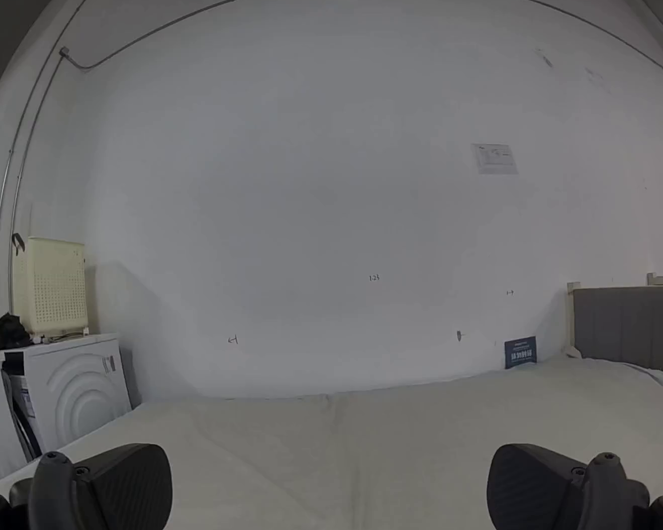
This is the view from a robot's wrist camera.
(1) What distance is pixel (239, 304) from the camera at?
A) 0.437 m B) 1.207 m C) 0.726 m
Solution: B
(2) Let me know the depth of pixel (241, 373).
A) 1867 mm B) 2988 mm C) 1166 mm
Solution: C
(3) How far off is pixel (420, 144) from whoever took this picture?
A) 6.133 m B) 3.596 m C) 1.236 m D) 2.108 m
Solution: C
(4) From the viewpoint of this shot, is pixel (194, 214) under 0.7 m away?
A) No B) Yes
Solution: A
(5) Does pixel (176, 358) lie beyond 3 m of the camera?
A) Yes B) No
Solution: B
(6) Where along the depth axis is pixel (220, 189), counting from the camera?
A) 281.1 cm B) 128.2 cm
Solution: B
